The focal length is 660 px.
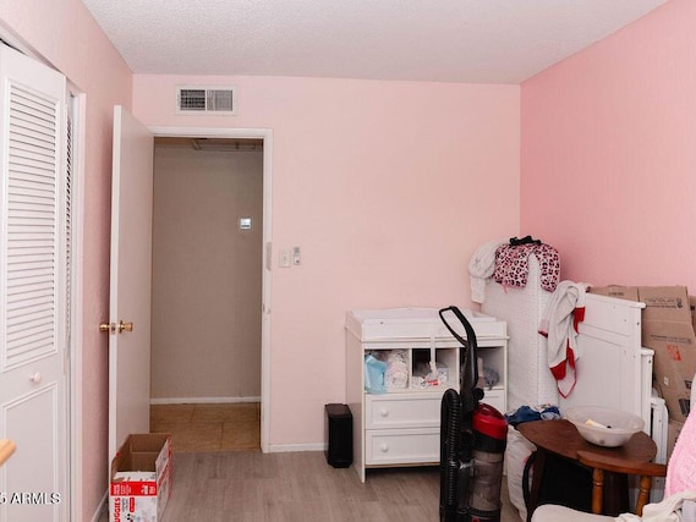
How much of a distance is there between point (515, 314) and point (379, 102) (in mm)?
1638

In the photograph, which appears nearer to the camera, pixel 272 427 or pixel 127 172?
pixel 127 172

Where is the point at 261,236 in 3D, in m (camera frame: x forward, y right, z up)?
(5.68, -0.74, 0.21)

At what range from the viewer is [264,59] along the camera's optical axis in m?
3.86

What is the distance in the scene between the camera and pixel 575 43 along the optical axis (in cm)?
348

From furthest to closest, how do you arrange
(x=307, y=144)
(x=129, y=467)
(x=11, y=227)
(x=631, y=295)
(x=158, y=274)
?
(x=158, y=274) → (x=307, y=144) → (x=129, y=467) → (x=631, y=295) → (x=11, y=227)

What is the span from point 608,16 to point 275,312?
101 inches

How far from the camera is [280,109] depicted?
14.1 feet

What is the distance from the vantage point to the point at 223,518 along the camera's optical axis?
3301 mm

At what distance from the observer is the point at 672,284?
9.43 feet

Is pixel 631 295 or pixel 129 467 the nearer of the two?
pixel 631 295

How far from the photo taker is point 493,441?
9.51ft

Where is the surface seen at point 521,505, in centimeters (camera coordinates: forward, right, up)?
(323, 85, -120)

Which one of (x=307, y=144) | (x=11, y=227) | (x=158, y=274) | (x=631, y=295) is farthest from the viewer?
(x=158, y=274)

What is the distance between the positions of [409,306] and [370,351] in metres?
0.64

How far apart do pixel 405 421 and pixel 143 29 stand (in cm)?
251

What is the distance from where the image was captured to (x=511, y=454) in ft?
11.0

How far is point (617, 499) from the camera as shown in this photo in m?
2.62

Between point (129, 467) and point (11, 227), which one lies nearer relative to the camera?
point (11, 227)

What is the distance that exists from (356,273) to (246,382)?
1892 mm

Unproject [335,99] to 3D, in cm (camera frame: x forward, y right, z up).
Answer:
(433, -8, 105)

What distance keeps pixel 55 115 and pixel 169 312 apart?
3.29 meters

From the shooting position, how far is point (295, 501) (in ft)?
11.5
